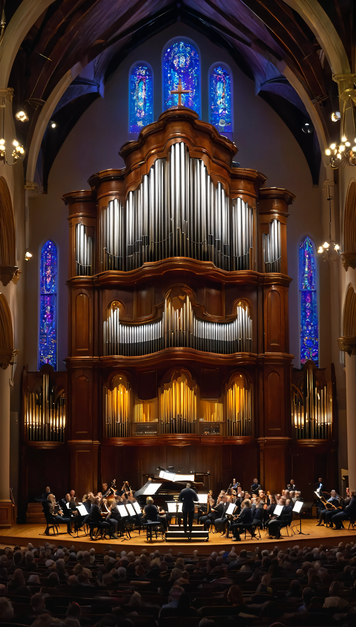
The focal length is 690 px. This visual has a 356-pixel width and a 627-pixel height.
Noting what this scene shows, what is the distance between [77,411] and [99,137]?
959 centimetres

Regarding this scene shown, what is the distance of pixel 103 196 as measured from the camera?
67.2 feet

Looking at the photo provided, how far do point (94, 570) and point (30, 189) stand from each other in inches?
508

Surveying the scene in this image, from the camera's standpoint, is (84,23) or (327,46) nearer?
(327,46)

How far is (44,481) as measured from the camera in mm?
20031

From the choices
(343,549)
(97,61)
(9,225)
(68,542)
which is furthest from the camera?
(97,61)

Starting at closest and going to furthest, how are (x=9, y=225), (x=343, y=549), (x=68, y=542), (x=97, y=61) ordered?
(x=343, y=549), (x=68, y=542), (x=9, y=225), (x=97, y=61)

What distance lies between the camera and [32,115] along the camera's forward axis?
19844 mm

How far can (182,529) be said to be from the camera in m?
15.3

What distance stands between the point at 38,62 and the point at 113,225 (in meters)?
4.90

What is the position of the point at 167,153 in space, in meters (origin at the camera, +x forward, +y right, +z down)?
(19.67, -0.30, -4.58)

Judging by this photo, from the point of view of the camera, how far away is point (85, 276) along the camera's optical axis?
20109 millimetres

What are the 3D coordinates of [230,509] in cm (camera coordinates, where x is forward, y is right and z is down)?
(1502, 116, 428)

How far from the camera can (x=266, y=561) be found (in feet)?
30.2

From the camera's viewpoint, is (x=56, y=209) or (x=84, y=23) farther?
(x=56, y=209)

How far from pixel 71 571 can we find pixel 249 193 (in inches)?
545

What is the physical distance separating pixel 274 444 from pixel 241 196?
7.25 m

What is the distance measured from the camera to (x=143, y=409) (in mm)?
19312

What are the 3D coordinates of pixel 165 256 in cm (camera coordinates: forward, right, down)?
(1914, -34, -158)

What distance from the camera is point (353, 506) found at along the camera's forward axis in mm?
15680

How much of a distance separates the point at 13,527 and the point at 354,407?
935cm

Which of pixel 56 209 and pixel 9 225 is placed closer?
pixel 9 225

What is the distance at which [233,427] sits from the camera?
1900 cm
